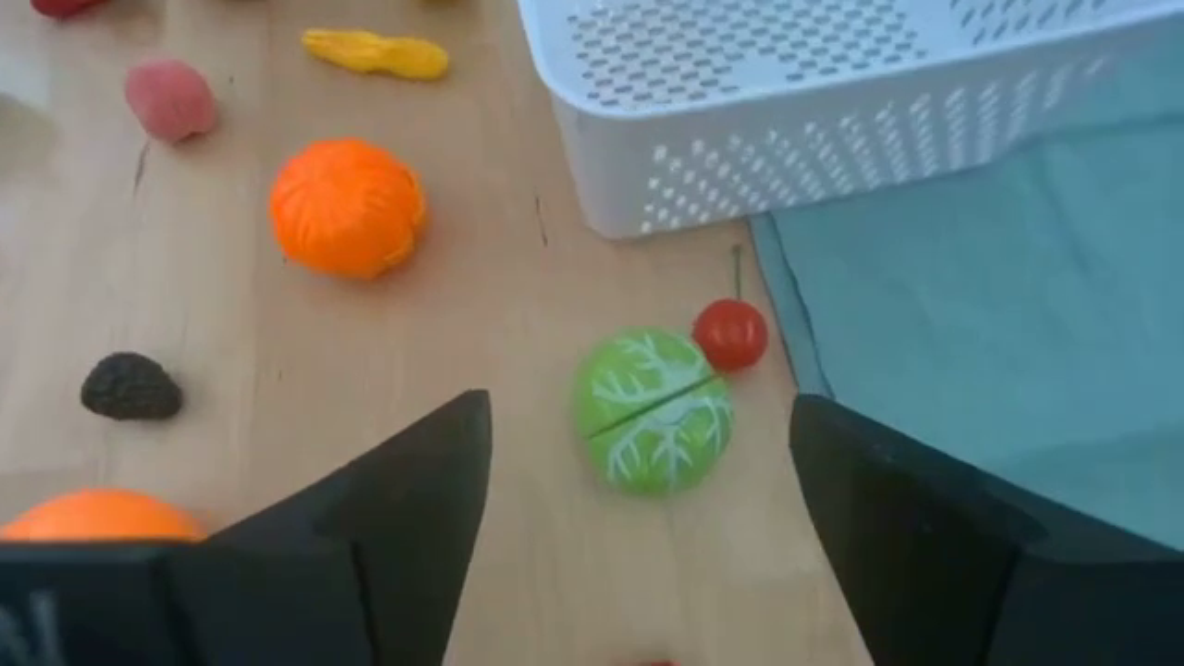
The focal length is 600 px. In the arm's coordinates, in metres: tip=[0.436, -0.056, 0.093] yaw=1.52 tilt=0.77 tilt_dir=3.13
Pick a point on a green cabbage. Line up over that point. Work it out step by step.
Green cabbage: at (652, 411)
Spot straight below the gripper: (637, 490)
Gap right in the picture ≈ 0.005 m
Gap up in the picture ≈ 0.019 m
Picture right, in the arm's axes = (cos(yaw), sin(yaw)) = (cos(1.52), sin(1.52)) = (0.051, 0.999)
Picture up, in the arm's axes = (-sin(yaw), cos(yaw)) = (-0.999, 0.051)
Move = gap right · picture right + gap up · picture up = 0.005 · (0.051, 0.999) + 0.019 · (-0.999, 0.051) = (-0.019, 0.006) m
New position = tip + move = (0.436, -0.056) + (-0.019, 0.006) = (0.417, -0.050) m
Distance to move = √((-0.019)² + 0.006²) = 0.01992 m
Lined up before moving (within 0.02 m)? 0.01992 < 0.02, so yes
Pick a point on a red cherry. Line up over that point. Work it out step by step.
Red cherry: at (729, 333)
Spot straight below the gripper: (637, 490)
Gap right in the picture ≈ 0.033 m
Gap up in the picture ≈ 0.052 m
Picture right, in the arm's axes = (cos(yaw), sin(yaw)) = (cos(1.52), sin(1.52)) = (0.051, 0.999)
Picture up, in the arm's axes = (-sin(yaw), cos(yaw)) = (-0.999, 0.051)
Move = gap right · picture right + gap up · picture up = 0.033 · (0.051, 0.999) + 0.052 · (-0.999, 0.051) = (-0.050, 0.036) m
New position = tip + move = (0.436, -0.056) + (-0.050, 0.036) = (0.386, -0.020) m
Distance to move = √((-0.050)² + 0.036²) = 0.062 m
Lined up before moving (within 0.02 m)? 0.062 ≥ 0.02, so no
